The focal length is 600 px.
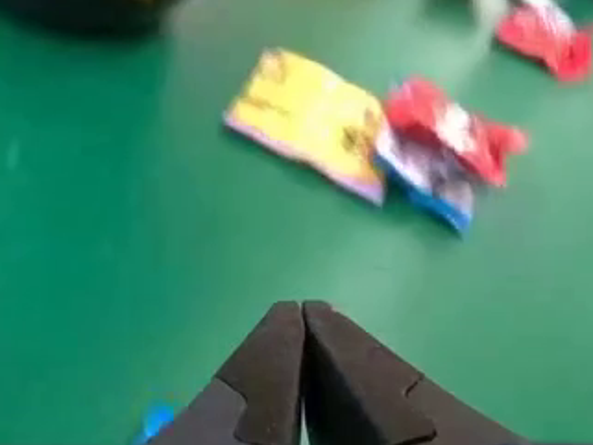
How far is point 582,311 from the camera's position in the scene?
294 mm

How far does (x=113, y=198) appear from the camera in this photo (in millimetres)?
231

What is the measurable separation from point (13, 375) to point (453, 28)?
1.274 ft

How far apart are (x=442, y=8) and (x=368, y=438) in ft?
1.488

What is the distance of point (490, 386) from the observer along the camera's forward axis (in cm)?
24.2

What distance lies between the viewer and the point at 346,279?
0.819ft

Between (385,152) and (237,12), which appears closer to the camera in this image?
(385,152)

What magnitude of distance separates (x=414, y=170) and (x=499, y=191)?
0.066 metres

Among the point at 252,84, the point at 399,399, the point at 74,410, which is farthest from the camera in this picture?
the point at 252,84

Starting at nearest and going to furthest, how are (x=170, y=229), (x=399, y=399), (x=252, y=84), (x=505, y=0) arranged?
(x=399, y=399), (x=170, y=229), (x=252, y=84), (x=505, y=0)

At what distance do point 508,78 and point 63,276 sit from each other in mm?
343

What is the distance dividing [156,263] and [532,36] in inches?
14.75

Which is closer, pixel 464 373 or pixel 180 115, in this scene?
pixel 464 373

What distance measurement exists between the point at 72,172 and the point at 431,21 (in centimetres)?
30.9

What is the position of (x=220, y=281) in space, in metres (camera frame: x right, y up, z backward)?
(-0.029, -0.022, -0.225)

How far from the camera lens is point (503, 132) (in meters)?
0.335

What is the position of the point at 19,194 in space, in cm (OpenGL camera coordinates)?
(-10.4, 1.0, -21.6)

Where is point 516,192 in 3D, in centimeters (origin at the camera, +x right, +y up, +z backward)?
(12.0, 1.6, -33.9)

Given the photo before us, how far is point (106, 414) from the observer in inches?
6.99

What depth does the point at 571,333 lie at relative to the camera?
28.1cm

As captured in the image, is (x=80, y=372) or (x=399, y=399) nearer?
(x=399, y=399)

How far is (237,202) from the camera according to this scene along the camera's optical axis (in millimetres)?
255

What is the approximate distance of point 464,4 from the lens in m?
0.487
